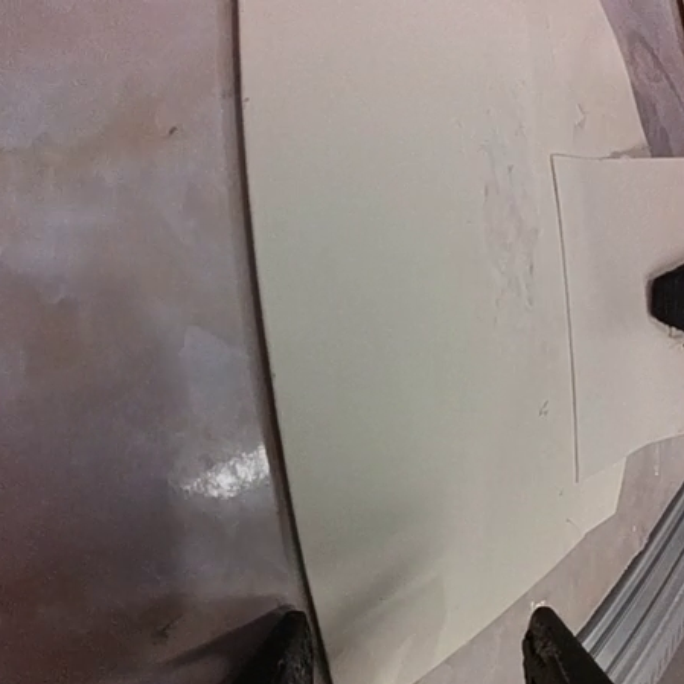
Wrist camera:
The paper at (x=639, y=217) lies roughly 15 centimeters from the fingertips.
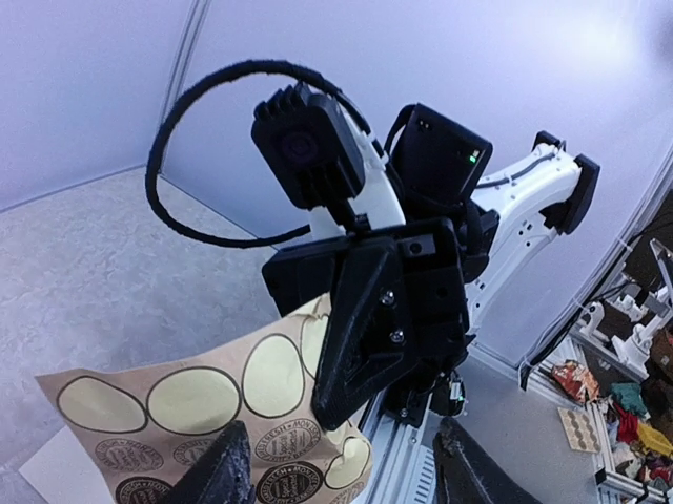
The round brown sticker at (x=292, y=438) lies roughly 3 centimeters from the fingertips.
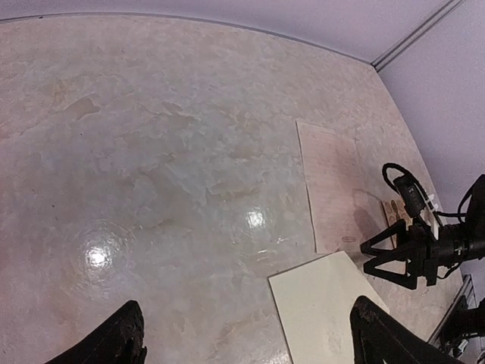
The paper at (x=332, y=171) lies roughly 36 centimeters from the fingertips.
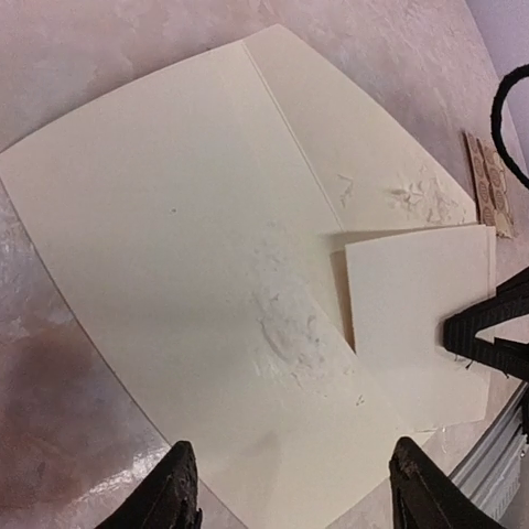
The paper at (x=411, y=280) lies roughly 10 centimeters from the fingertips.
